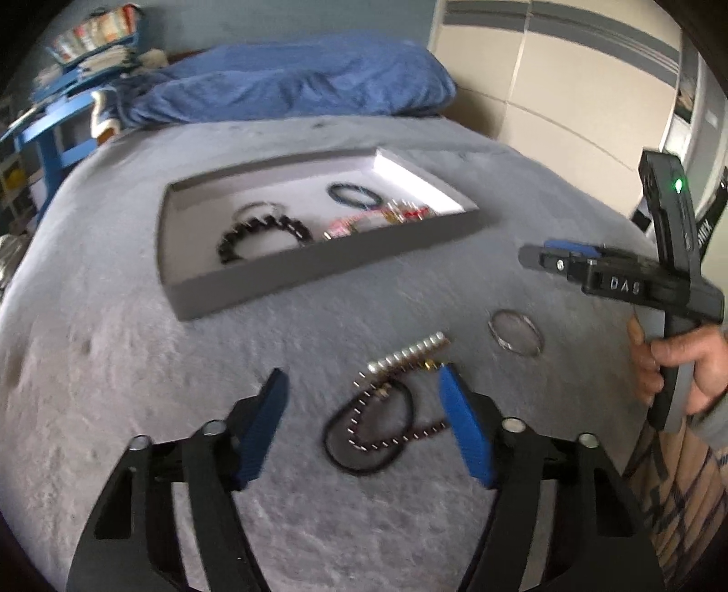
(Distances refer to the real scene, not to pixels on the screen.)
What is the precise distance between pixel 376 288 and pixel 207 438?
16.2 cm

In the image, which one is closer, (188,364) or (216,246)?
(188,364)

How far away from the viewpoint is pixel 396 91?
0.803 m

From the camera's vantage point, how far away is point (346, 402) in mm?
144

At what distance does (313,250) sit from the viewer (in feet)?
0.601

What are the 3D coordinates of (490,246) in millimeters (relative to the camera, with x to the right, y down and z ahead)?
(136, -60, 278)

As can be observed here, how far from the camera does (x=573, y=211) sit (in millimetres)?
440

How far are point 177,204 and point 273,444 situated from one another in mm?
281

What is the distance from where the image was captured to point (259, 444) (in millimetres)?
76

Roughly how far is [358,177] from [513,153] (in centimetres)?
65.6

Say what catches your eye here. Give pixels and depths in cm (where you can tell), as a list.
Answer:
- grey tray [319, 269]: 20.0 cm
- blue duvet [291, 78]: 71.6 cm
- black bead bracelet [260, 232]
- silver bangle [517, 330]
- cream wardrobe [569, 82]
- blue bracelet [355, 194]

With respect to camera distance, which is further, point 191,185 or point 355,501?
point 191,185

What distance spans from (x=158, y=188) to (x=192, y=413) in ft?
1.171

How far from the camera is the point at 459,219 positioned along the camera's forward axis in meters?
0.252

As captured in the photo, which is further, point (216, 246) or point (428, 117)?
point (428, 117)

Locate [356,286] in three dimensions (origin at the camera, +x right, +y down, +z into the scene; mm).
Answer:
(-6, -11, 207)

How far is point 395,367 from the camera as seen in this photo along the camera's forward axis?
0.161 m

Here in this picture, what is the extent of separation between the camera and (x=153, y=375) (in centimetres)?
13.3
